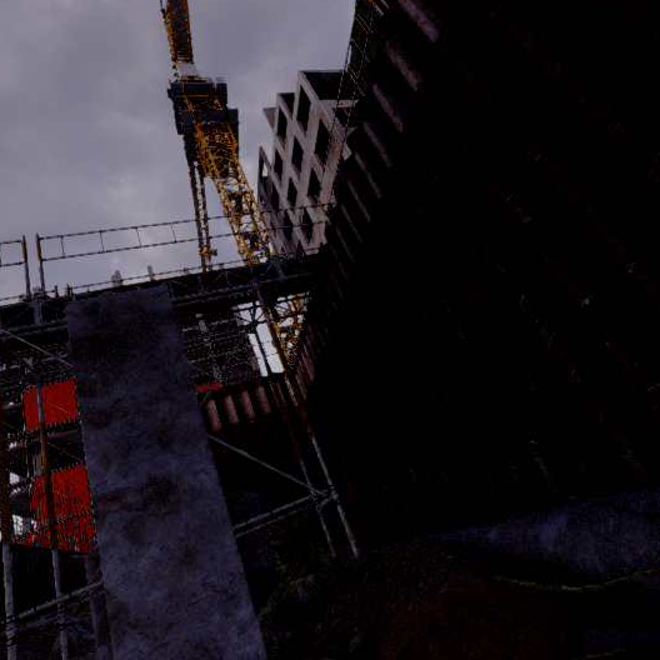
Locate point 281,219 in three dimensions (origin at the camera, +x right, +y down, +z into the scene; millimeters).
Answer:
(-4951, -11480, 42240)

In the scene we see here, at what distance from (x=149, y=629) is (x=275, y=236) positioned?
46.3m

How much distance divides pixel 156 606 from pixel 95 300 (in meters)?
1.80

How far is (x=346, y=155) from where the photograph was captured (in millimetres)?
26235

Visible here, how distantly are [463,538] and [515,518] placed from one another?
0.97 m

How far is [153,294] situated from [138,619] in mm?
1830

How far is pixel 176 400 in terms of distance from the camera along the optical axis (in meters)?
2.39

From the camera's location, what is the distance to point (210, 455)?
89.2 inches

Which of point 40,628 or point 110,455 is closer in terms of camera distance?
point 110,455

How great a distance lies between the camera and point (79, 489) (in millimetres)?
32698

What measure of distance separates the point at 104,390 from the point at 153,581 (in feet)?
3.47

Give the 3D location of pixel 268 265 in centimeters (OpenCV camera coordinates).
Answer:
(-123, -129, 812)

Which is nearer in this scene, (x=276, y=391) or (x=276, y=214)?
(x=276, y=391)

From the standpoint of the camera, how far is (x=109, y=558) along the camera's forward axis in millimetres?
1939

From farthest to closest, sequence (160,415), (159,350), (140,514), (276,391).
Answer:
(276,391) > (159,350) > (160,415) > (140,514)

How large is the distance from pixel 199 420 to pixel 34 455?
41666 mm

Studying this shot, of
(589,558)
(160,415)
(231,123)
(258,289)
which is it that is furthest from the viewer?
(231,123)

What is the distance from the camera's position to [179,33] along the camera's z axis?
150 ft

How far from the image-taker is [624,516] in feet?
8.62

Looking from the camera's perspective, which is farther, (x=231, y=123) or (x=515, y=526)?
(x=231, y=123)

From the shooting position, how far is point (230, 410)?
12027 millimetres

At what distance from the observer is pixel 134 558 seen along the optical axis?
1.96 meters

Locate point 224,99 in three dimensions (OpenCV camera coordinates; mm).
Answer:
(-11465, -25153, 45060)
